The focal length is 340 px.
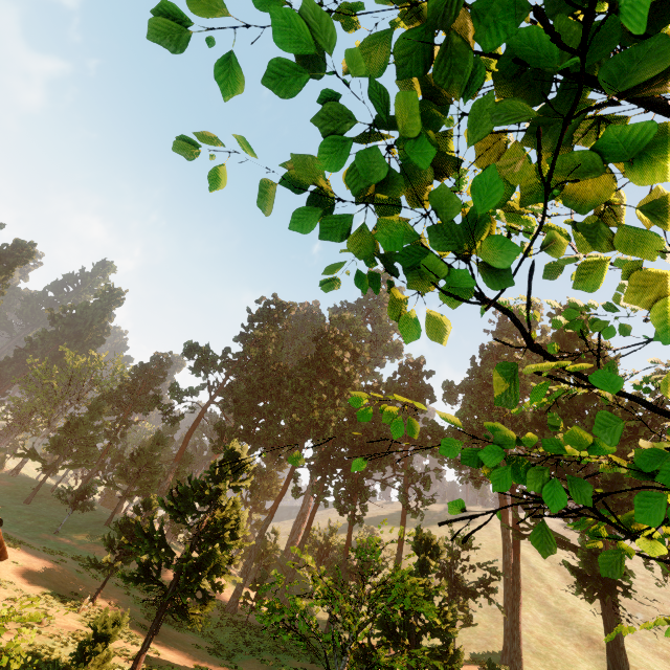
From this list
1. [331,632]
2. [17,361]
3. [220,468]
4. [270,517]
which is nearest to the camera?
[331,632]

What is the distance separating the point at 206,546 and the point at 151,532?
2.37 metres

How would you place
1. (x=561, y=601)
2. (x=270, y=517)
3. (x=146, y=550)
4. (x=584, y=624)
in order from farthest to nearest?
(x=561, y=601) > (x=584, y=624) > (x=270, y=517) > (x=146, y=550)

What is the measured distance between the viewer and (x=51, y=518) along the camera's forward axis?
36.5 m

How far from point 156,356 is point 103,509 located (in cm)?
2504

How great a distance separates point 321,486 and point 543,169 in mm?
38457

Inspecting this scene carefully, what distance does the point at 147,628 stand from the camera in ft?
66.2

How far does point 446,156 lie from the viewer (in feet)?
6.98

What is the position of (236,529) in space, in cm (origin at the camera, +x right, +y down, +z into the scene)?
(-395, 776, 1339)

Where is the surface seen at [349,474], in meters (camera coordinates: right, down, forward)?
(1.52, 15.07, 36.12)

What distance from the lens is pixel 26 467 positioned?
74.2 metres

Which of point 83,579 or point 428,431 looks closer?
point 83,579

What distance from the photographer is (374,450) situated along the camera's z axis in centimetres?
3184

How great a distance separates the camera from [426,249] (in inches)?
84.9

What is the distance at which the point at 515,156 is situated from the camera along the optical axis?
2.16 meters

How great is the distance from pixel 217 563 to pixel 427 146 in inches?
583

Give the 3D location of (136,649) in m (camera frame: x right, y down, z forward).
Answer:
(-9.42, 14.94, 15.91)

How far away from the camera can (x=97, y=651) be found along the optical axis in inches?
283

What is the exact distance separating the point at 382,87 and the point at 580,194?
154cm

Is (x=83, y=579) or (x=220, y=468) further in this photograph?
(x=83, y=579)

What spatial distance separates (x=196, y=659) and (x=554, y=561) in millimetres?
58925

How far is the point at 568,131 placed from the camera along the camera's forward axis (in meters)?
1.97

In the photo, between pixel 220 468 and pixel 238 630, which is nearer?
pixel 220 468
